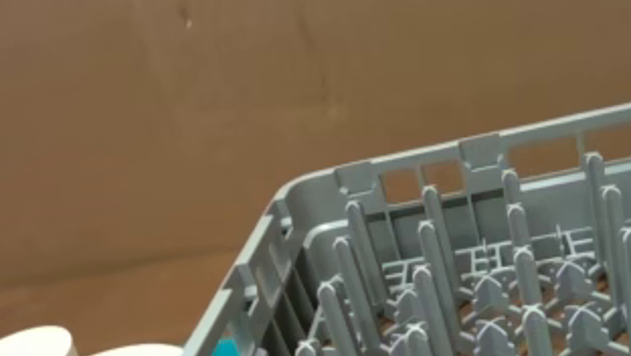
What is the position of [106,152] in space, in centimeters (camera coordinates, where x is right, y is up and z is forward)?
(-20.8, 2.4, 68.9)

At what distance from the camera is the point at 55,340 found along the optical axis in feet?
1.244

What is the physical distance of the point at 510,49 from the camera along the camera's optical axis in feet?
1.809

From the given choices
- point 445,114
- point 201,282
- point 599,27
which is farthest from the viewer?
point 201,282

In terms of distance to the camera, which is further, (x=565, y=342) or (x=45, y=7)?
(x=45, y=7)

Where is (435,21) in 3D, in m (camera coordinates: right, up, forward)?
(0.103, 0.131, 0.558)

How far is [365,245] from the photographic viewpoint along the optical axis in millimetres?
474

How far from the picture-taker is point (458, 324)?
1.326 ft

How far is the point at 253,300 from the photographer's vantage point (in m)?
0.391

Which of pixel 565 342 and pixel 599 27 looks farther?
pixel 599 27

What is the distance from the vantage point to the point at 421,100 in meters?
0.587

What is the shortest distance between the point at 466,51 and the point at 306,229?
211 millimetres

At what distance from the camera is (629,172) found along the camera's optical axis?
43.8 centimetres

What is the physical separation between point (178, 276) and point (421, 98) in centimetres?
29.8

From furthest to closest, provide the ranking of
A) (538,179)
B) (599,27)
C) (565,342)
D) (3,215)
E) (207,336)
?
(3,215) → (599,27) → (538,179) → (565,342) → (207,336)

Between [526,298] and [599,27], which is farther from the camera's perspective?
[599,27]

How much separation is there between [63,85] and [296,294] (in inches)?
14.17

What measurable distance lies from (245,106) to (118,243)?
0.227m

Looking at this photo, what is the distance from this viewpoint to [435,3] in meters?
0.553

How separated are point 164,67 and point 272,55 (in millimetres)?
105

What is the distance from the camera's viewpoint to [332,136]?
0.622 meters

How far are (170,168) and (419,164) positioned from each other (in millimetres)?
298

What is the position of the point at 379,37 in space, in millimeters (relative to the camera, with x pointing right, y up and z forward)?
(57, 120, 575)
